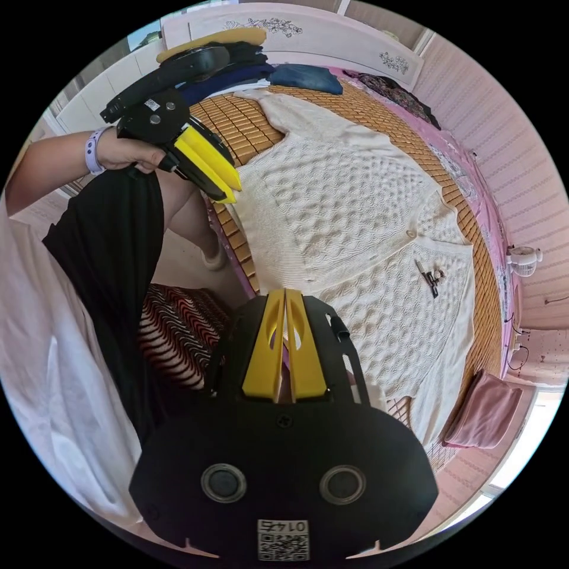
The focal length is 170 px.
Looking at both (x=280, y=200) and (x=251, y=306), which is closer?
(x=251, y=306)

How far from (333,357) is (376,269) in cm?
21.9

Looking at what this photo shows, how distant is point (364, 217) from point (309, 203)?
0.096 m

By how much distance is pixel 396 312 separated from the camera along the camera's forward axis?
9.31 inches

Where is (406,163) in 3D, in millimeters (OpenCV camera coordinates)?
(310, -326, 274)

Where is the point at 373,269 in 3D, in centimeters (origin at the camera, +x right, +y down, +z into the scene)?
(14.0, -3.5, 23.8)

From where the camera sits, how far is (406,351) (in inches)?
8.91

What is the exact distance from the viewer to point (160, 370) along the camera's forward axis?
201mm

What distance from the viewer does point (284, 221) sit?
0.762ft

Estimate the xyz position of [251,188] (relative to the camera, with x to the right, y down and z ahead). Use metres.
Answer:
(-0.054, -0.164, 0.232)

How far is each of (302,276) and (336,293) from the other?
0.054m

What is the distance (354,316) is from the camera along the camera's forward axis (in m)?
0.230

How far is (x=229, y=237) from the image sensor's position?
23.7 cm

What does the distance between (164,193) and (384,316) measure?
1.477 feet

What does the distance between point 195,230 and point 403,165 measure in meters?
0.598

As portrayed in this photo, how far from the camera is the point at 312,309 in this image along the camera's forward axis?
9.8 cm

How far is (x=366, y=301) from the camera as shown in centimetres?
23.3

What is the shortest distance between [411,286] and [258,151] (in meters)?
0.373

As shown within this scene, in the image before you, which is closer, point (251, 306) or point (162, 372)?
point (251, 306)

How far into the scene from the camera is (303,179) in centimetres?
24.2

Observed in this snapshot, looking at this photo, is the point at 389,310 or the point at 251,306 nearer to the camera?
the point at 251,306
